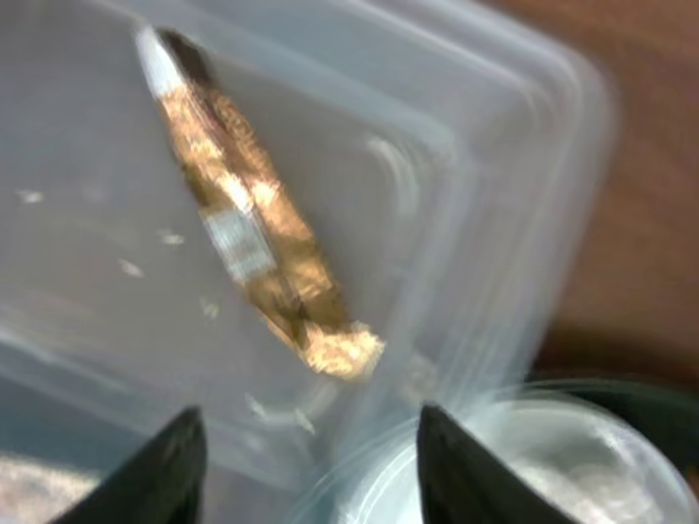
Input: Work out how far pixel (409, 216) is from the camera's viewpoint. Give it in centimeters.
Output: I'd estimate 23.3 cm.
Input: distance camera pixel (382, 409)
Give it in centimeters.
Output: 23.2 cm.
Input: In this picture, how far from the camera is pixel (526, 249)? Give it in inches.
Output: That's 9.7 in.
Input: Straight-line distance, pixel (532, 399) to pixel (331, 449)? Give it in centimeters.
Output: Estimated: 9.8 cm.
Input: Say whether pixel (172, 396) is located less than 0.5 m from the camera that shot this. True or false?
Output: True
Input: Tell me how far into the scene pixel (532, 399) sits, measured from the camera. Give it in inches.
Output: I'd estimate 9.0 in.
